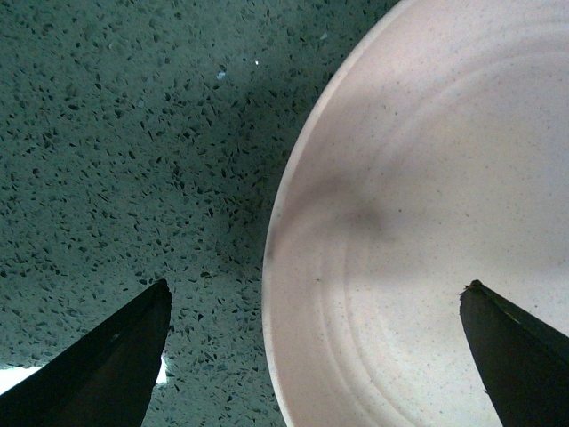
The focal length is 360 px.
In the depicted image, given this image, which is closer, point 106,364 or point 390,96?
point 106,364

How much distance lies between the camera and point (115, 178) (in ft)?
0.41

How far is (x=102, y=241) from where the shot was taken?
4.99 inches

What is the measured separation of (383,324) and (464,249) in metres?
0.04

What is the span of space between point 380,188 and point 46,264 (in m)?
0.12

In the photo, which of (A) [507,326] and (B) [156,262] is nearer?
(A) [507,326]

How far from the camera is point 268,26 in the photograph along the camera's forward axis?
122 millimetres

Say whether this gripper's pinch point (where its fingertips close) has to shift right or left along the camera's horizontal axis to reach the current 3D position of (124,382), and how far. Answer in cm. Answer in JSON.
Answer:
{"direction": "left", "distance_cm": 4.3}

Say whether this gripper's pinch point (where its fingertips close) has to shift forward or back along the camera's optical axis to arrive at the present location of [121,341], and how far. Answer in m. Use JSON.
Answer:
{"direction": "back", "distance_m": 0.029}

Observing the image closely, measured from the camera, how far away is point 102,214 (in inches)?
4.95

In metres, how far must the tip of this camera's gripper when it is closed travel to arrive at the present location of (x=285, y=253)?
0.02

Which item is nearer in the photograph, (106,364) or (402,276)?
(106,364)

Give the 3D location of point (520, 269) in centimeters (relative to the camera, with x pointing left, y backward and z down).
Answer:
(-9.0, -13.4, 2.0)

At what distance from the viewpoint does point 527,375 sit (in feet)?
0.25

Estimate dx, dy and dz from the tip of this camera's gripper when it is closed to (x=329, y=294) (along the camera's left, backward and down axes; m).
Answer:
(-0.008, -0.029, 0.007)

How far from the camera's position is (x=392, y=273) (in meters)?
0.13

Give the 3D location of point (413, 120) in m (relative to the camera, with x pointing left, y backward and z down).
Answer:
(-0.047, -0.127, -0.035)

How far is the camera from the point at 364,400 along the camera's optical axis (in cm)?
13.4

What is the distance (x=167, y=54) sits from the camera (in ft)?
0.40

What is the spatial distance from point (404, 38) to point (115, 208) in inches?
4.46

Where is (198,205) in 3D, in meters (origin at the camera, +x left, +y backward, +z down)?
(0.031, -0.127, -0.005)

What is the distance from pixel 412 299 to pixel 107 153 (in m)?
0.12

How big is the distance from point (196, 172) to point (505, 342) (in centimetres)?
10.5

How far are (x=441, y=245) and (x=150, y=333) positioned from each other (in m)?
0.10

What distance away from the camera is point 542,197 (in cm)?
13.2
